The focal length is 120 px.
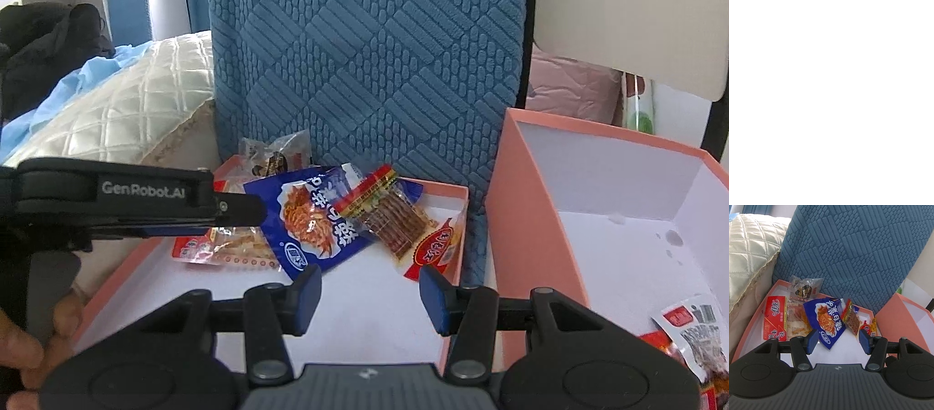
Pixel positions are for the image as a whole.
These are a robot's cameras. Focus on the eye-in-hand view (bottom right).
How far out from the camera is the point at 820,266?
298 mm

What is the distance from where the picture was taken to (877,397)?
3.7 cm

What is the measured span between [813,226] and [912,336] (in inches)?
14.18

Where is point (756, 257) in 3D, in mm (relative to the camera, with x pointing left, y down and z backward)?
(148, -96, -179)

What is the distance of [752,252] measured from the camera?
0.173 m

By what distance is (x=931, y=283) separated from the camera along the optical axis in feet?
1.185

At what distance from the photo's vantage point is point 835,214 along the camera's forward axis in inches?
8.23

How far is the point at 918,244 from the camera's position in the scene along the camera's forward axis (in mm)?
227

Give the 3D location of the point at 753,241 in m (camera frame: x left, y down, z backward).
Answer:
(0.172, -0.139, -0.181)

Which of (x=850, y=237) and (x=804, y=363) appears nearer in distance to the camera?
(x=804, y=363)

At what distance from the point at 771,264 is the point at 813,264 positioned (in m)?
0.108

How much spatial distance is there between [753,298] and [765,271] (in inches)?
2.56

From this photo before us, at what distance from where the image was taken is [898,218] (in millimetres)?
197

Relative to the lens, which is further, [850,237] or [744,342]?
[850,237]

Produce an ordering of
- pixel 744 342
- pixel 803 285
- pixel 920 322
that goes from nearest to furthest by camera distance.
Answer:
pixel 744 342 → pixel 803 285 → pixel 920 322

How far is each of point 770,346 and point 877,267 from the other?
30.7cm

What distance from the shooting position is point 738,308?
0.144m
